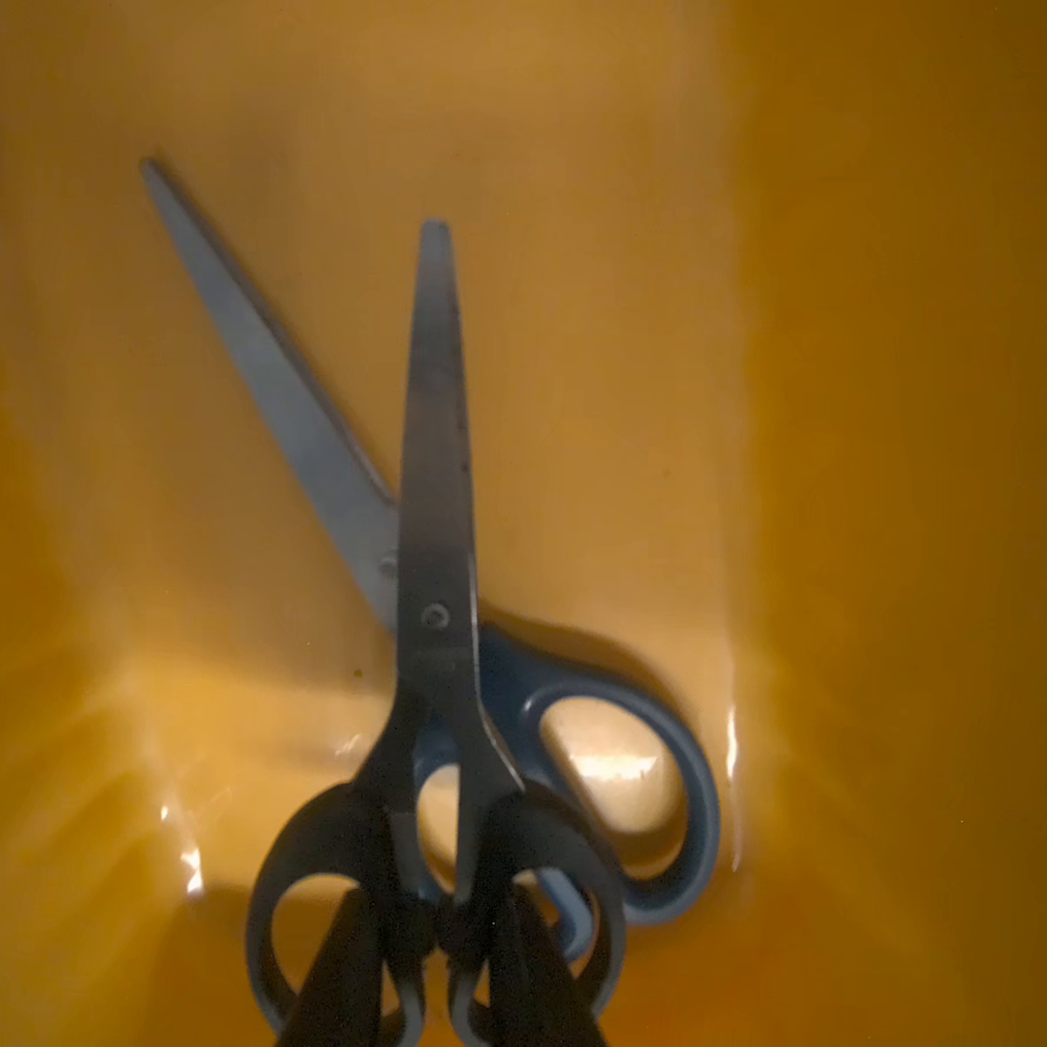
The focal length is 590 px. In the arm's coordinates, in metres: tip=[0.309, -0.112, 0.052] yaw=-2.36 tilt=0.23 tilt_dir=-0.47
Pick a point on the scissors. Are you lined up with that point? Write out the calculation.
Scissors: at (531, 681)
Spot straight below the gripper: (438, 883)
Gap right in the image ≈ 0.018 m
Gap up in the image ≈ 0.018 m
Image right, in the arm's axes = (cos(yaw), sin(yaw)) = (cos(-2.36), sin(-2.36)) = (-0.710, -0.704)
Image up, in the arm's axes = (-sin(yaw), cos(yaw)) = (0.704, -0.710)
Move = gap right × image right + gap up × image up = 0.018 × (-0.710, -0.704) + 0.018 × (0.704, -0.710) = (0.000, -0.025) m
Target = tip + move = (0.309, -0.112) + (0.000, -0.025) = (0.309, -0.137) m
Length of the move = √(0.000² + (-0.025)²) = 0.025 m
Lined up (within 0.02 m)? 0.025 ≥ 0.02, so no
